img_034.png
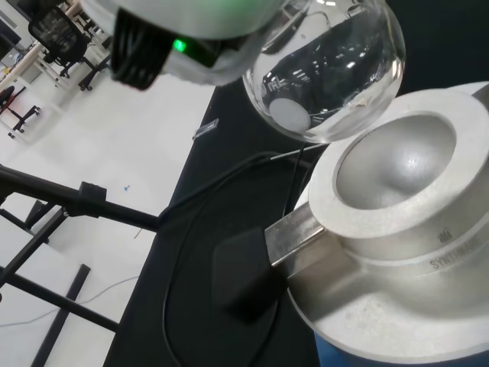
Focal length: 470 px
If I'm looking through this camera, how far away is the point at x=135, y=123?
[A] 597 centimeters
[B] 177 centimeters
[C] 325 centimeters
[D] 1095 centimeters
[C] 325 centimeters
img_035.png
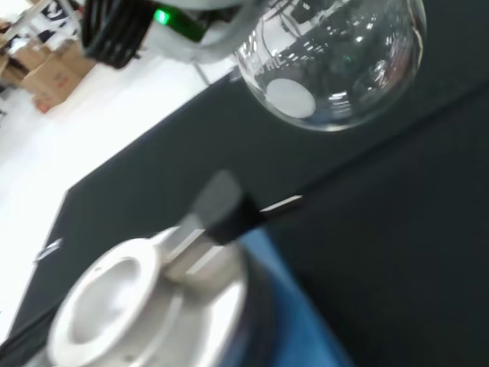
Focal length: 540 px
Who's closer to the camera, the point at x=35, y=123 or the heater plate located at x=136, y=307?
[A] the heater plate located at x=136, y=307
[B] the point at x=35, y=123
[A] the heater plate located at x=136, y=307
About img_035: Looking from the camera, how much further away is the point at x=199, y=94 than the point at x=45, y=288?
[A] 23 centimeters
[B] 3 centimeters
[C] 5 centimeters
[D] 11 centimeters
[D] 11 centimeters
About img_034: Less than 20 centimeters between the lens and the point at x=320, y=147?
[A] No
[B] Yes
[A] No
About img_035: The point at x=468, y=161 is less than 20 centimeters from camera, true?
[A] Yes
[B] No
[B] No
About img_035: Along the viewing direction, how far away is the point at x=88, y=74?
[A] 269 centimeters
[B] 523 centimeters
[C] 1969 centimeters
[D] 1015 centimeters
[B] 523 centimeters
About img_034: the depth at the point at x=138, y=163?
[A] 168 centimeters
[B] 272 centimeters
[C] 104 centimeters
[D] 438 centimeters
[B] 272 centimeters
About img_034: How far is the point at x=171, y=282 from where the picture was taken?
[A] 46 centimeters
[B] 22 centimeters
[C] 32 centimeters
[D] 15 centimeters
[A] 46 centimeters
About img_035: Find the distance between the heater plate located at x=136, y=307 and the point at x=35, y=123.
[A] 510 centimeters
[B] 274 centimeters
[A] 510 centimeters
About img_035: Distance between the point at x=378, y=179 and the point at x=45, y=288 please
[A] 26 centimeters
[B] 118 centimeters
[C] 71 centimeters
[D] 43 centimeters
[D] 43 centimeters
